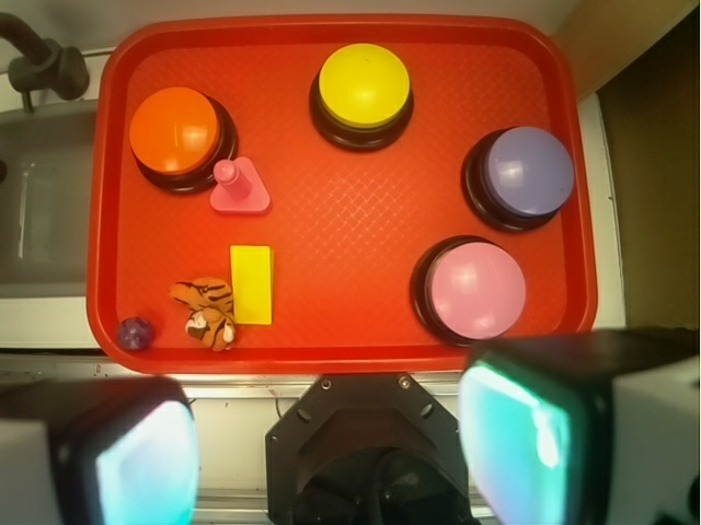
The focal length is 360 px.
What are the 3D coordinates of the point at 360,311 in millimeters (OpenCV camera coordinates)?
(23, 35, 291)

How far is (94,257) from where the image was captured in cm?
27.7

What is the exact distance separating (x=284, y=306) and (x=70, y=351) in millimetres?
187

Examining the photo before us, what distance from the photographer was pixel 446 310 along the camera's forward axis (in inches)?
10.17

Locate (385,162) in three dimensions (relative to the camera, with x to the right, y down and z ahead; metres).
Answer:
(0.044, -0.089, 0.304)

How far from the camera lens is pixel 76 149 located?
303mm

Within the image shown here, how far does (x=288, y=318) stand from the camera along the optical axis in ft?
0.951

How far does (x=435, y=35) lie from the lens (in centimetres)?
31.1

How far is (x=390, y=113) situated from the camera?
10.67 inches

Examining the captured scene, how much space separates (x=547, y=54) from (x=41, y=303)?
49.5 centimetres

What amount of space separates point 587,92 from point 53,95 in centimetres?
47.4

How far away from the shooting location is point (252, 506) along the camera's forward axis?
10.90 inches

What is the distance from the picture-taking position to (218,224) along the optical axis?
11.67 inches

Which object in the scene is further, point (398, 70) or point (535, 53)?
point (535, 53)

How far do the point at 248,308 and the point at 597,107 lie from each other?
0.366 m

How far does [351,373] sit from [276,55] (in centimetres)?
27.9

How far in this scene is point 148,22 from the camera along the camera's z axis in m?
0.304

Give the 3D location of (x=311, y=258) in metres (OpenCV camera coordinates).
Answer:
(-0.017, -0.007, 0.295)

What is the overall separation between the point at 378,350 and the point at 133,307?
201 millimetres

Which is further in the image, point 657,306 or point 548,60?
point 548,60
